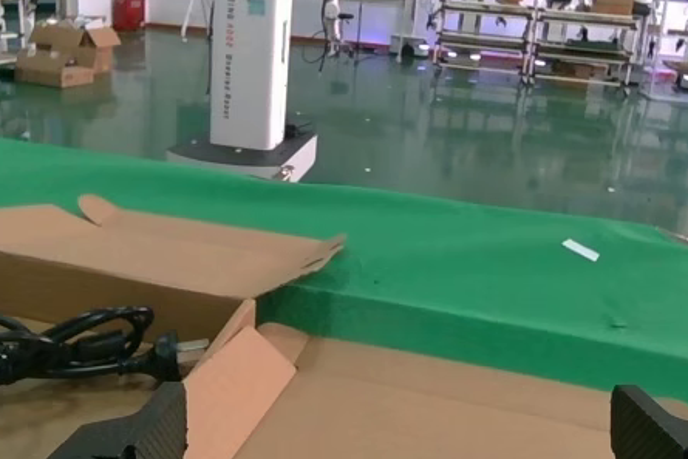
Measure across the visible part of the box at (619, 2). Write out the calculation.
Real size ≈ 33.9 cm
Opposite edges: (595, 1), (633, 4)
Size in pixels = √((633 - 595)² + (4 - 1)²) = 38 px
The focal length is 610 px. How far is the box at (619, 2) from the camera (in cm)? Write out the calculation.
Depth = focal length × real size / size in pixels = 610 × 33.9 / 38 = 544.2 cm
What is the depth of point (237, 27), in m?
2.516
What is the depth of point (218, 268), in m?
0.534
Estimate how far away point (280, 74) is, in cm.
262.3
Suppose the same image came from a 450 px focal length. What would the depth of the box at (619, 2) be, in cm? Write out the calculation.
Depth = focal length × real size / size in pixels = 450 × 33.9 / 38 = 401.4 cm
